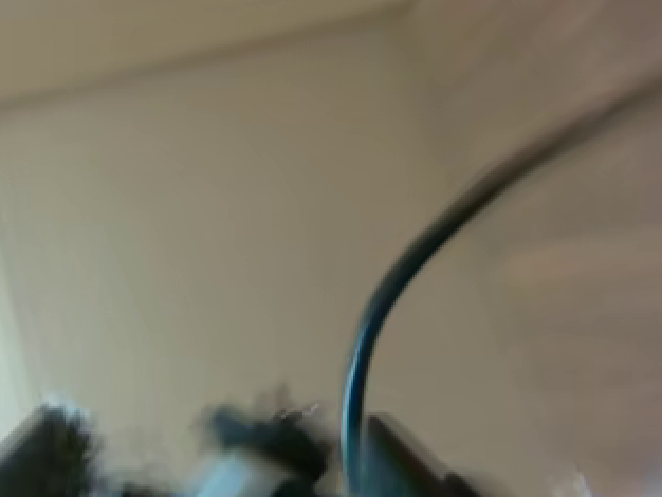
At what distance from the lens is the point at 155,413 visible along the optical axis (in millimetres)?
905

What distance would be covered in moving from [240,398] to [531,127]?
19.82 inches

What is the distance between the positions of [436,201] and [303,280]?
231mm

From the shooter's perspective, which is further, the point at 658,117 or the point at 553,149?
the point at 553,149

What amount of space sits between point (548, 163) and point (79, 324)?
0.619m

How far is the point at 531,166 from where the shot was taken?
32.62 inches

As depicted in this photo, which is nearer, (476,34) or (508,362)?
(476,34)

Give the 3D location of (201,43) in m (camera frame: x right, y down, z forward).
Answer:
(-0.183, -0.290, 0.939)

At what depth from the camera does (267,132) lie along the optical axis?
99.2 centimetres

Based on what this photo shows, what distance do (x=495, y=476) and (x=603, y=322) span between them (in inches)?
12.51

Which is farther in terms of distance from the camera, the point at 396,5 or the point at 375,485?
the point at 396,5

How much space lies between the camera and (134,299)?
921 millimetres

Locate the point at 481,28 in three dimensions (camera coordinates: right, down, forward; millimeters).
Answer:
(176, -263, 835)

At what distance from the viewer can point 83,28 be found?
2.537ft

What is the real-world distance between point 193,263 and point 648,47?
0.600 metres

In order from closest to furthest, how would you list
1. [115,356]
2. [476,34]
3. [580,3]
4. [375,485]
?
[375,485]
[580,3]
[476,34]
[115,356]

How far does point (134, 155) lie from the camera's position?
945 millimetres

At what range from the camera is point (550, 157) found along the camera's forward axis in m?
0.786

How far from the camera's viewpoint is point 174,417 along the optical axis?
910 millimetres

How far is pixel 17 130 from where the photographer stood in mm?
914

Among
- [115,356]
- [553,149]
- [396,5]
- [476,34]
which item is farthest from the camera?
[396,5]

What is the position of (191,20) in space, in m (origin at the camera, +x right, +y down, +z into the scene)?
(-0.180, -0.294, 0.851)

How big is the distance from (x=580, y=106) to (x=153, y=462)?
66.6 centimetres
